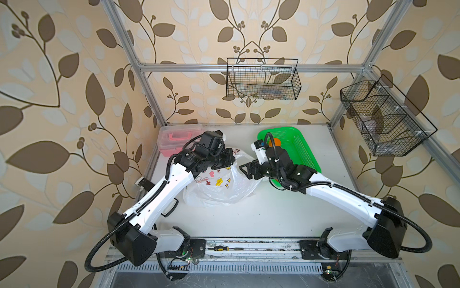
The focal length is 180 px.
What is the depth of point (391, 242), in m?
0.402
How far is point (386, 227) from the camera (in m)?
0.393
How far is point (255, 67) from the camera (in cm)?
92.5
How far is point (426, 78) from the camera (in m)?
0.651
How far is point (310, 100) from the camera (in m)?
1.125
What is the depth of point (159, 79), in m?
1.012
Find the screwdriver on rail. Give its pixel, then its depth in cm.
(218, 248), 74.5 cm
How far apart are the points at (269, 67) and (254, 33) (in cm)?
17.7
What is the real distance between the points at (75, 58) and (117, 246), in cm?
63.1
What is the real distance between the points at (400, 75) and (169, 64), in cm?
109.1
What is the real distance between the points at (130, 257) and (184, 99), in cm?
89.9
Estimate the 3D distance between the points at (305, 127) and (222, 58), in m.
0.713
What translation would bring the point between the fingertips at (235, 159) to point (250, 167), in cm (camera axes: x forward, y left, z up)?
-8.3, -5.7, -2.5
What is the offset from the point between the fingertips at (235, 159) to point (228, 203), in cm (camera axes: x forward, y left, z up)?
2.7, 3.0, -20.0
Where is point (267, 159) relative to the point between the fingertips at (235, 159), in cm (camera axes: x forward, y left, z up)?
-17.7, -10.9, 1.7
